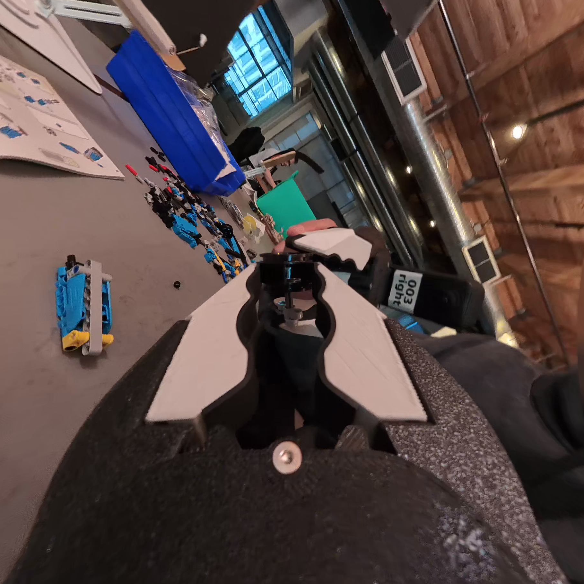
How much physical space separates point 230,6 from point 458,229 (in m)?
4.009

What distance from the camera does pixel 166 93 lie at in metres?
0.496

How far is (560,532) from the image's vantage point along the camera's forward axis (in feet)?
0.774

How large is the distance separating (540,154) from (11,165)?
4148mm

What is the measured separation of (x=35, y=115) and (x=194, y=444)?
356mm

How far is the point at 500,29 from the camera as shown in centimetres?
250.2

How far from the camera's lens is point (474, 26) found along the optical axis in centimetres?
271.1

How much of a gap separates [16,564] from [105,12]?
586 mm

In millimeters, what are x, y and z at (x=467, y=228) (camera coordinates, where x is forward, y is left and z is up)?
(3630, -2442, 883)

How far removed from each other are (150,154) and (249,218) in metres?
0.440

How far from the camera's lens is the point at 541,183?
8.731 feet

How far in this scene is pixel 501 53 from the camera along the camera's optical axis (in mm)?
2615

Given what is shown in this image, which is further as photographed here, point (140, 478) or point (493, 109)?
point (493, 109)

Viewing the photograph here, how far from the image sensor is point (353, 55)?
447.7 cm

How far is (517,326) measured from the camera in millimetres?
4350

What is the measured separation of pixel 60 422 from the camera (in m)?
0.142

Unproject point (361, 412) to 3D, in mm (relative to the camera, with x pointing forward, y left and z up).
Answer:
(65, -17, -30)

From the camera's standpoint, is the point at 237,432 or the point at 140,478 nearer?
the point at 140,478

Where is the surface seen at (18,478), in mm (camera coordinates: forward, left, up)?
(118, 126, -85)

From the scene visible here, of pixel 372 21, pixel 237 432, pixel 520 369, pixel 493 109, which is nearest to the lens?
pixel 237 432

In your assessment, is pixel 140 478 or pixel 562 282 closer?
pixel 140 478

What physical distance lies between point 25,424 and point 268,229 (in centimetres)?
126.3

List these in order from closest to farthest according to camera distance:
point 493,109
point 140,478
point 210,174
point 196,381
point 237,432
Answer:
point 140,478
point 196,381
point 237,432
point 210,174
point 493,109
